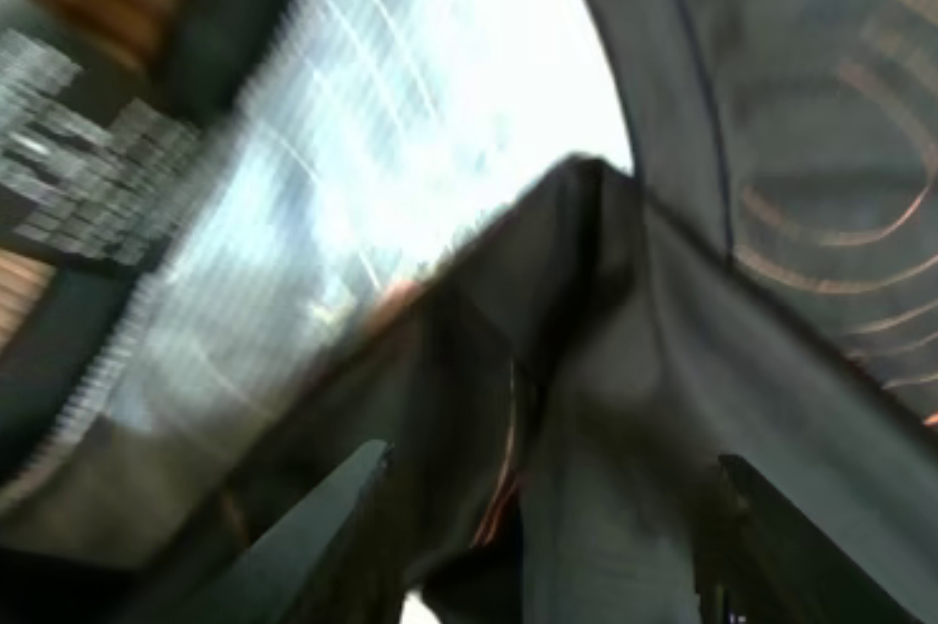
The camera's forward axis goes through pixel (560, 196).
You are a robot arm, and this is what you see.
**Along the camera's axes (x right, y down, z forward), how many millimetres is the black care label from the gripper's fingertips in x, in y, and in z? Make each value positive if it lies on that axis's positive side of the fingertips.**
(-65, -41, 1)

